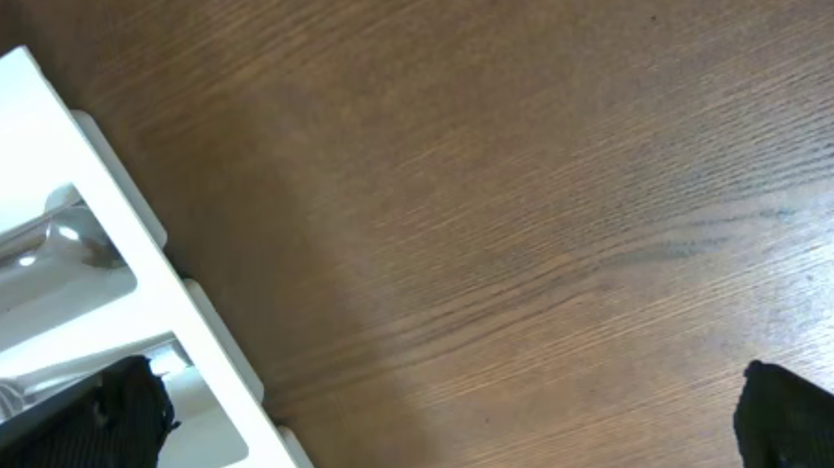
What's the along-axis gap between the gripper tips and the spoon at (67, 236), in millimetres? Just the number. 223
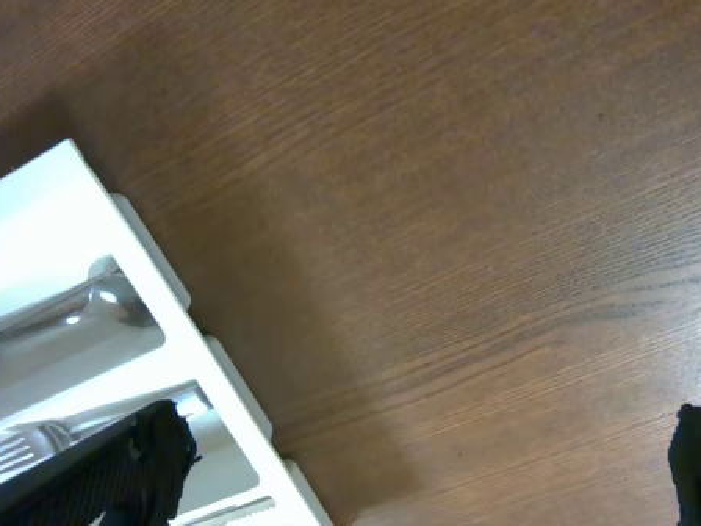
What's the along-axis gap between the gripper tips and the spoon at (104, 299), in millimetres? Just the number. 223
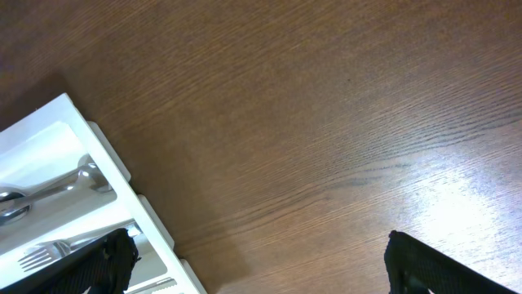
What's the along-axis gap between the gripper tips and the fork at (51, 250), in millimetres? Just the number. 210
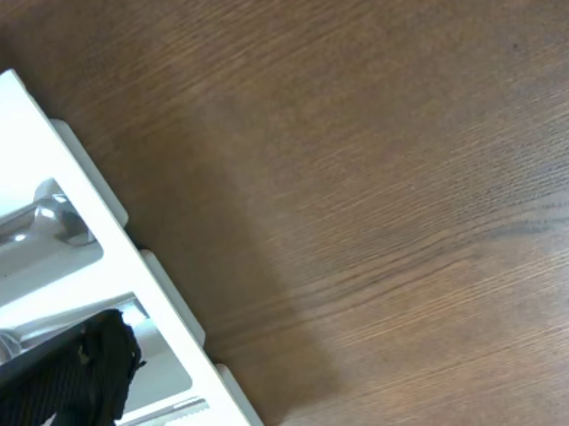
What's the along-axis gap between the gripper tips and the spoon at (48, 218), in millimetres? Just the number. 224
